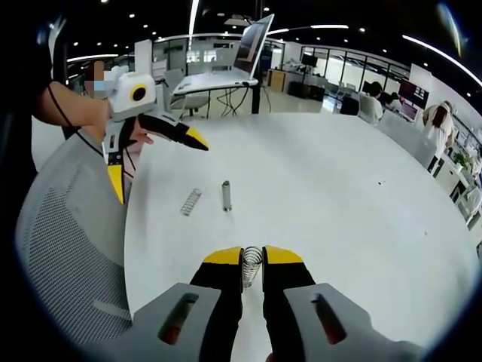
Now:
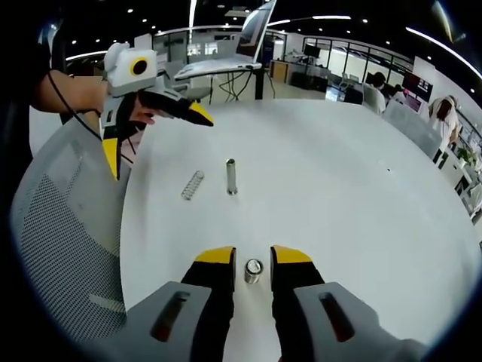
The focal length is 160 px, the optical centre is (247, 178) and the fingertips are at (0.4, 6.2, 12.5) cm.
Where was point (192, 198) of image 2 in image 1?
[190, 214]
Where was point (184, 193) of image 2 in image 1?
[183, 209]
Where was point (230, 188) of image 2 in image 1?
[225, 206]
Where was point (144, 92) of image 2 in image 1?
[144, 115]
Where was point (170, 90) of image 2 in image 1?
[168, 114]
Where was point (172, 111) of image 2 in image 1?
[169, 134]
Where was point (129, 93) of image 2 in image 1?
[129, 117]
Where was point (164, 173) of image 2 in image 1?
[163, 189]
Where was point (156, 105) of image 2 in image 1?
[154, 128]
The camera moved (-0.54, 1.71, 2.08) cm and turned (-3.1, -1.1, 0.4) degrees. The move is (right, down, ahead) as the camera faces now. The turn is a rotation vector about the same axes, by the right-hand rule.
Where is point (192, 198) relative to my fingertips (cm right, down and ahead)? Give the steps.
In image 1: (190, 214)
Lens distortion: small
With the camera's turn undone = (190, 214) rotated by (3.1, 1.1, -0.4) degrees = (194, 205)
Parallax in y = 205 - 198 = 7 px, too small to triangulate
Depth ≈ 23.1 cm
Right of the camera ≈ -8.3 cm
Down from the camera ≈ 3.0 cm
Offset = (right, down, depth) - fingertips = (-8.3, 3.0, 23.1) - (0.4, 6.2, 12.5) = (-8.7, -3.2, 10.6) cm
Between the fingers? no
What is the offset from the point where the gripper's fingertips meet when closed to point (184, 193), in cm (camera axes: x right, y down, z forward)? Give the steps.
In image 1: (183, 209)
Lens distortion: small
With the camera's turn undone = (183, 209) rotated by (3.1, 1.1, -0.4) degrees = (187, 200)
Parallax in y = 200 - 193 = 7 px, too small to triangulate
Depth ≈ 22.8 cm
Right of the camera ≈ -9.5 cm
Down from the camera ≈ 2.2 cm
Offset = (right, down, depth) - fingertips = (-9.5, 2.2, 22.8) - (0.4, 6.2, 12.5) = (-9.9, -4.0, 10.3) cm
Between the fingers? no
